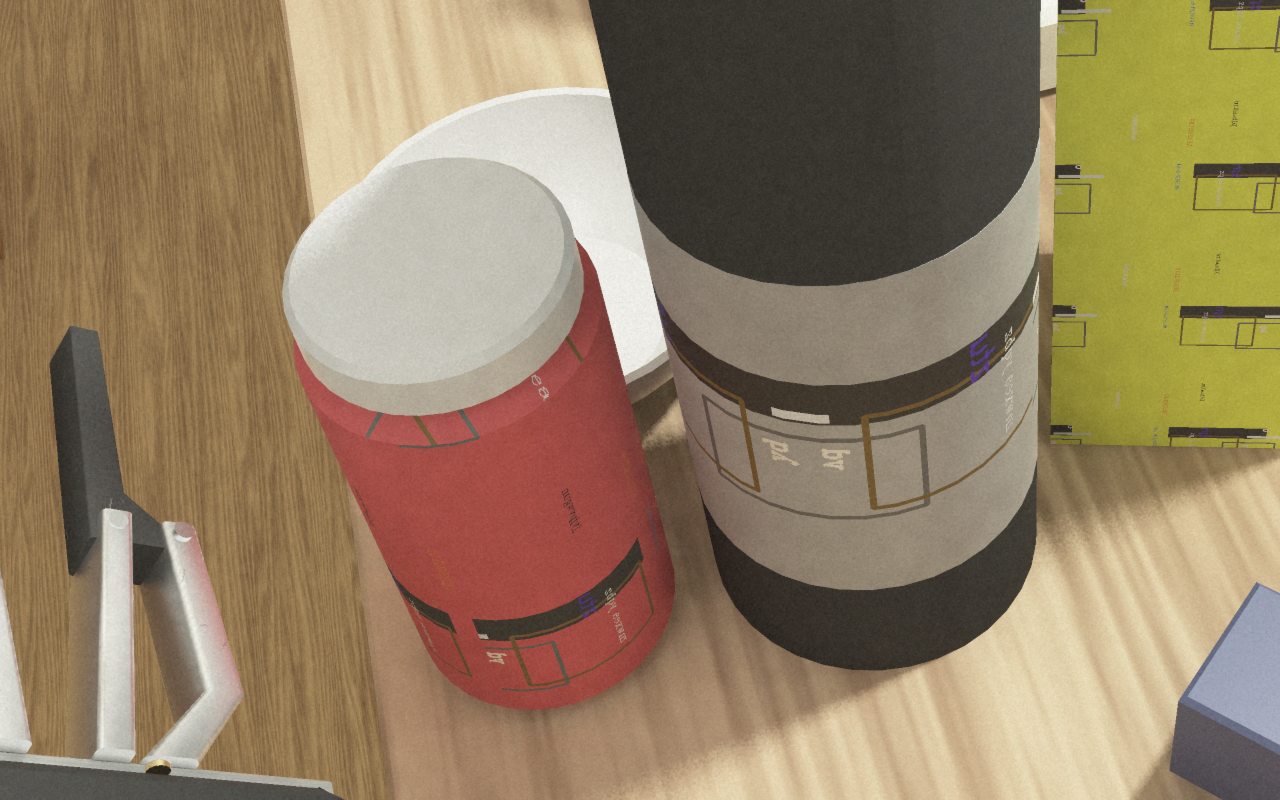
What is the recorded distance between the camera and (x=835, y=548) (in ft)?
1.55

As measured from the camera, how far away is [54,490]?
5.589 ft

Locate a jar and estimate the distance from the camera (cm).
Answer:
(484, 426), 42.4 cm

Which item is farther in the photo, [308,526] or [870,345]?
[308,526]

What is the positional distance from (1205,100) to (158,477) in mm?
1372

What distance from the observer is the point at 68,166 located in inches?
76.85

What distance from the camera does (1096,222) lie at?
0.48 metres

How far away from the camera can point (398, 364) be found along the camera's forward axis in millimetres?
414

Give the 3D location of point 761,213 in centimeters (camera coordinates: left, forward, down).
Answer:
(-2.3, 38.1, -3.6)

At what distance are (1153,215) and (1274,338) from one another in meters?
0.06

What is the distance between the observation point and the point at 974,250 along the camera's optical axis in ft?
1.31

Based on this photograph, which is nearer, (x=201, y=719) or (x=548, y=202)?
(x=201, y=719)

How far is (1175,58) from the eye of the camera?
0.43 meters

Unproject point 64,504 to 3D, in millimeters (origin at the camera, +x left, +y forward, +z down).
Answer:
(128, 440, 23)

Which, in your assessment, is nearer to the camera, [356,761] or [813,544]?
[813,544]

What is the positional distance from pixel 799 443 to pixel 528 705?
12.2cm

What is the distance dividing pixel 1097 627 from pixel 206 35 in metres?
1.69

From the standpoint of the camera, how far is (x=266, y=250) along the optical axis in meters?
1.84
